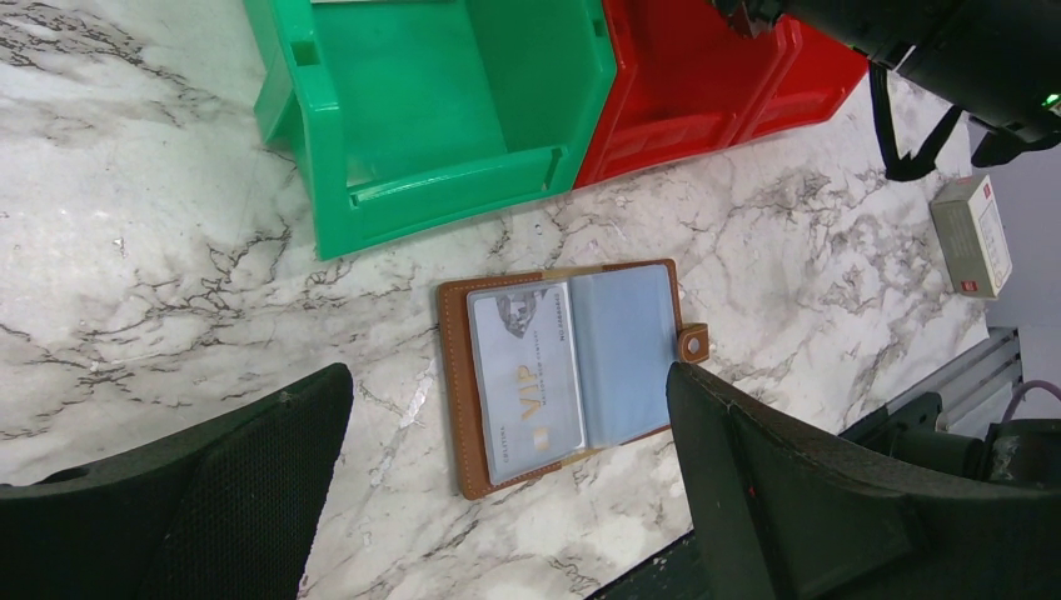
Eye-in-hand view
The card holder at (631, 336) is the target. Which way does the green plastic bin at (432, 99) have to move in the image to reach it, right or left? Answer in JSON. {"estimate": "right"}
Judging by the image, which way, down or up, should the card holder at (631, 336) go to reach the green plastic bin at (432, 99)? Answer in JSON. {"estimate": "up"}
Quick one: in the image, is the green plastic bin at (432, 99) down or up from the grey credit card? Answer in JSON. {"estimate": "up"}
